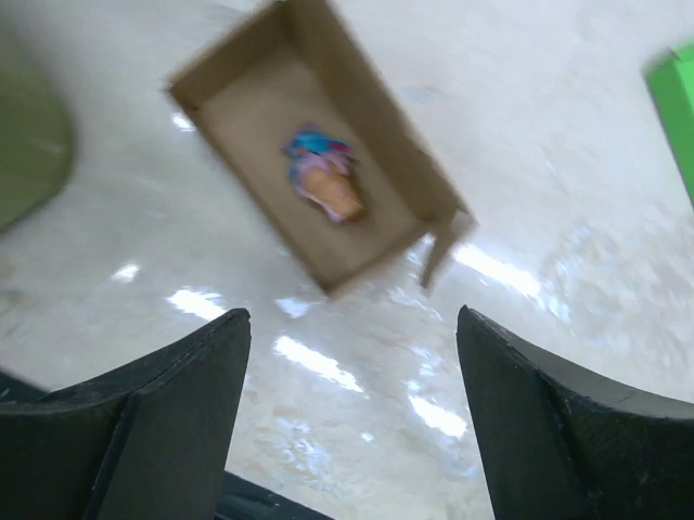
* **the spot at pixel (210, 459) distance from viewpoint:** 0.110 m.
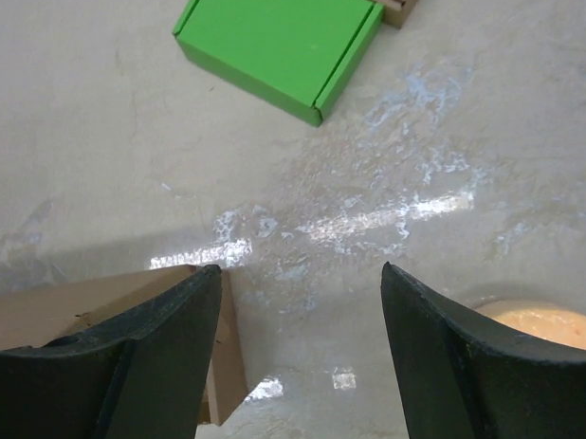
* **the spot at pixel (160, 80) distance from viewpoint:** 0.304 m.
